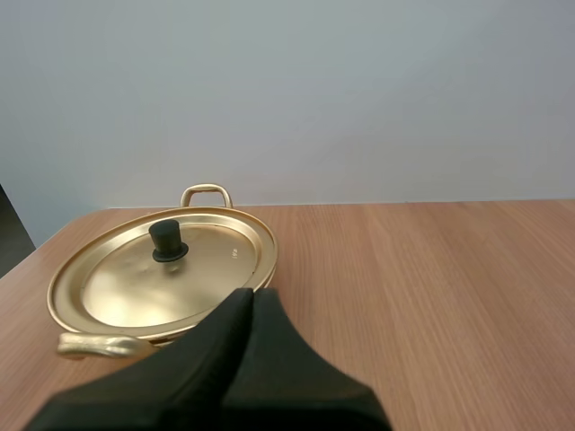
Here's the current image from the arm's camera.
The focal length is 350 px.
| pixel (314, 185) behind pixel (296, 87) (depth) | 0.067 m |
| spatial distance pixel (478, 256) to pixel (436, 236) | 0.053 m |
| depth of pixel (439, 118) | 0.439 m |
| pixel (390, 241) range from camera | 0.411 m |
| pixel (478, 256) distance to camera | 0.375 m |
